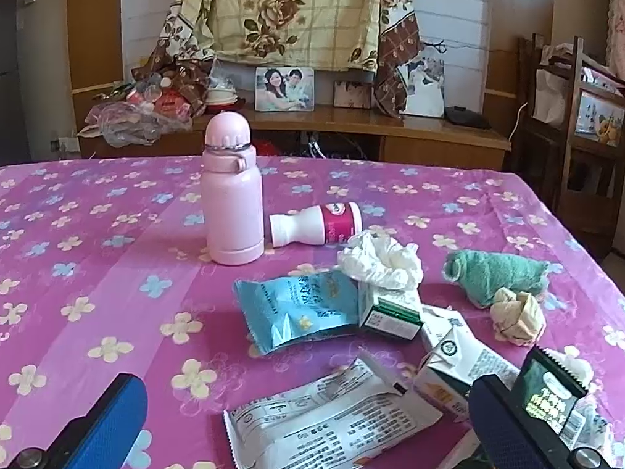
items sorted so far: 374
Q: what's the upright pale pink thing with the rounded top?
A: it's a bottle, it looks like a drink flask.
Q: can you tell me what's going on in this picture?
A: a gripper is facing a table with a flowery cloth, with bottles, packets, small cartons and crumpled bits scattered on it, and framed photos on a wooden ledge behind.
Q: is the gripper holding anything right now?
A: no, nothing's between its jaws
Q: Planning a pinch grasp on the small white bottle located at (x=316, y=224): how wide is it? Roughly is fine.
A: 5 cm
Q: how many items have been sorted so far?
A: 374 items
